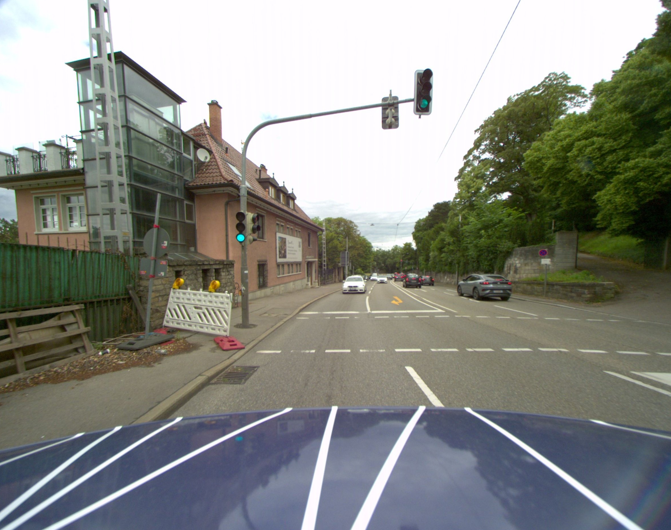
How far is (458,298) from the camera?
55.2 ft

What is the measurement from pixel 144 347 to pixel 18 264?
2136 millimetres

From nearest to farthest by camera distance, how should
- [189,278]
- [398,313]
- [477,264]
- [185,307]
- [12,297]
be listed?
1. [12,297]
2. [185,307]
3. [189,278]
4. [398,313]
5. [477,264]

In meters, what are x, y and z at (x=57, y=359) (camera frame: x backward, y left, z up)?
(-3.95, 4.32, -1.48)

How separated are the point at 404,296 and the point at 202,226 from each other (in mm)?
13311

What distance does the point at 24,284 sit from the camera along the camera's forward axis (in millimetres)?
3825

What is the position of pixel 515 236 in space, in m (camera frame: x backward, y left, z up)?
(-20.33, -14.06, 2.18)

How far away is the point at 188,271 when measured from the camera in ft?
25.3

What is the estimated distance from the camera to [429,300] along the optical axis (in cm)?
1580

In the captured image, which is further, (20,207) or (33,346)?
(20,207)

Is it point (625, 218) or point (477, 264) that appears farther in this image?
point (477, 264)

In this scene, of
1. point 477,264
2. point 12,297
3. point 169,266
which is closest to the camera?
point 12,297

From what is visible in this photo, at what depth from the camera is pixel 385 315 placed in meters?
10.3

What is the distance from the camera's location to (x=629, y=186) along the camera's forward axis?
13.0 m

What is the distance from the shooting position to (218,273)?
31.5 feet

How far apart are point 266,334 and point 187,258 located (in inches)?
279

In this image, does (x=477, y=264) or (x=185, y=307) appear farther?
(x=477, y=264)

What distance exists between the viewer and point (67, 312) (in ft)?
14.3

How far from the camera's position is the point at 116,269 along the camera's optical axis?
17.6 feet

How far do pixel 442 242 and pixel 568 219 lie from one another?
28.8 metres

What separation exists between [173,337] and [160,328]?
0.49 m

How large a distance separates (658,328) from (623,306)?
419cm

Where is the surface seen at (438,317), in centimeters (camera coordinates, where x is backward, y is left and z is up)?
(-951, -380, -196)
